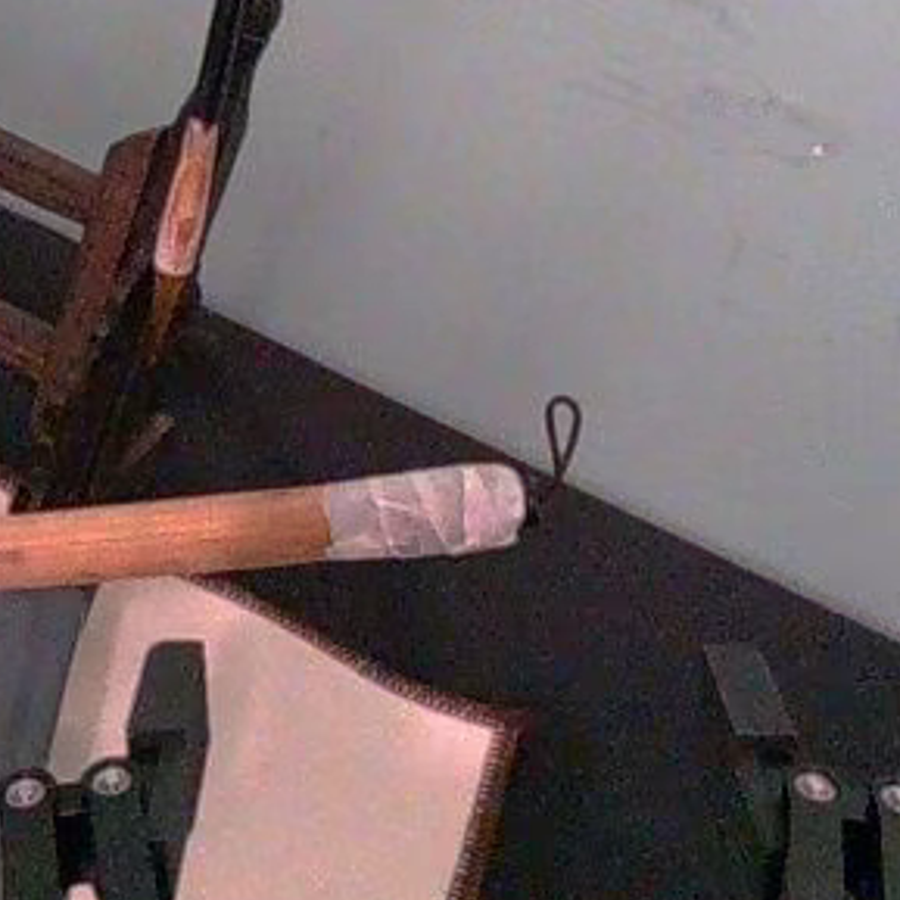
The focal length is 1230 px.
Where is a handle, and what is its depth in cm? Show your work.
Position in the image: (462, 509)
Endpoints: (198, 498), (205, 572)
Size in the image = sqrt((205 - 198)**2 + (572 - 498)**2) = 74 px
Actual size ~ 1.3 cm
Depth = focal length * actual size / size in the image = 1230 * 1.3 / 74 = 21.6 cm
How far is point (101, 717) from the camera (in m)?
0.299
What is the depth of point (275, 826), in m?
0.289
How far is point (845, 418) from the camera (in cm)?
44.5
